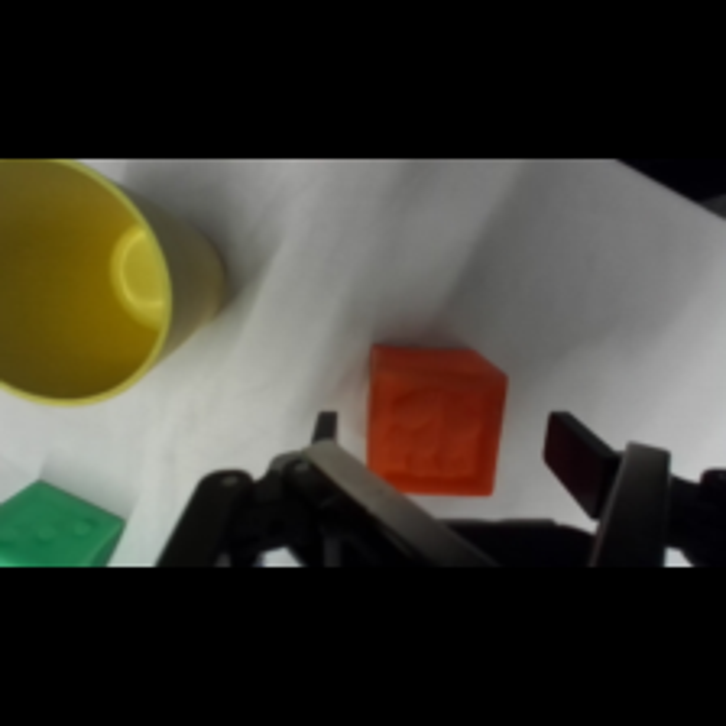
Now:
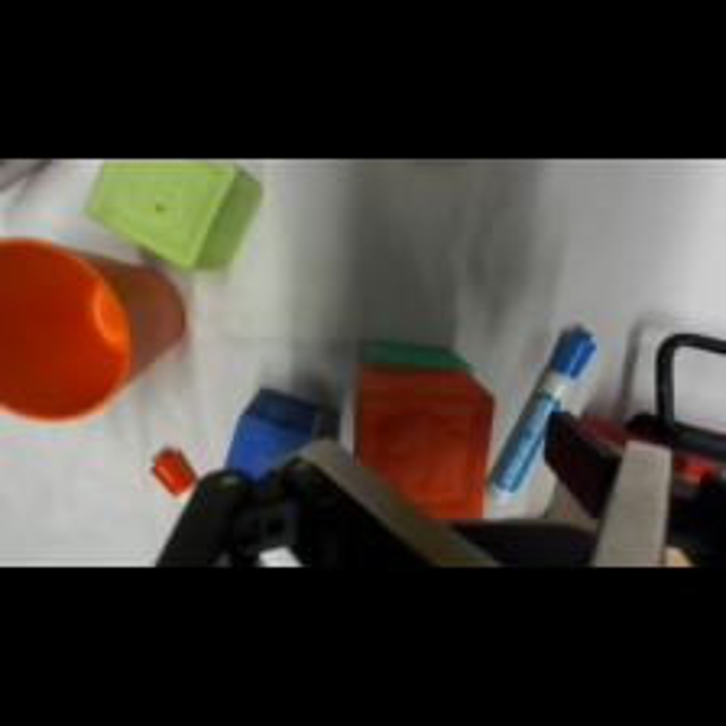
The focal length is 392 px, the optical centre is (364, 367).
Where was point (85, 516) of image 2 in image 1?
out of view
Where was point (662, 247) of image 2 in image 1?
hidden
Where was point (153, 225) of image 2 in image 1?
out of view
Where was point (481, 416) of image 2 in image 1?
moved
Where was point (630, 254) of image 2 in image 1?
hidden
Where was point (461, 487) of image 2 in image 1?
moved
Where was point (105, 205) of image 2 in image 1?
out of view
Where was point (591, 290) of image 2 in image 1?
hidden
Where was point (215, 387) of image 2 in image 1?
out of view
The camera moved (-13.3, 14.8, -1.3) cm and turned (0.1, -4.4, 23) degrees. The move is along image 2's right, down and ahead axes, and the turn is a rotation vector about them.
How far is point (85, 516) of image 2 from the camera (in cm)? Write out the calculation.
Same point in image 1: out of view, so can't triangulate
Depth ≈ 27.8 cm
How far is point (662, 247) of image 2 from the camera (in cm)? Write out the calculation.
Same point in image 1: hidden, so can't triangulate
Depth ≈ 23.9 cm
